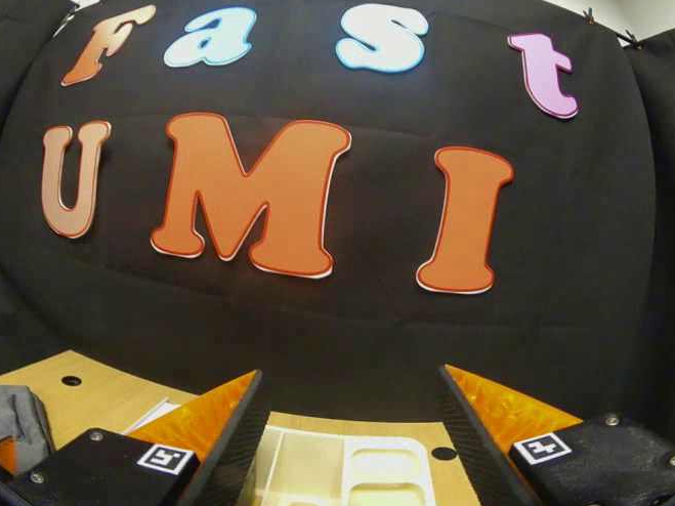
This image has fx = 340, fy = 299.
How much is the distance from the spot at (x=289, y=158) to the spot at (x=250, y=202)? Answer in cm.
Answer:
About 11.1 cm, straight-line.
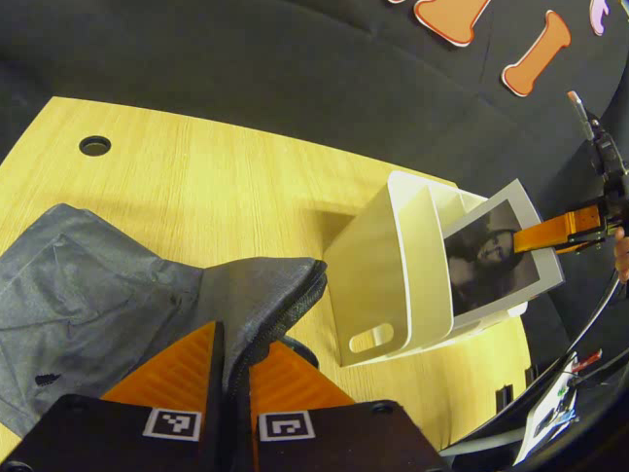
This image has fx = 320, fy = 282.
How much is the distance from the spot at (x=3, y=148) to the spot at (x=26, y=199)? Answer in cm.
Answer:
About 41.7 cm, straight-line.
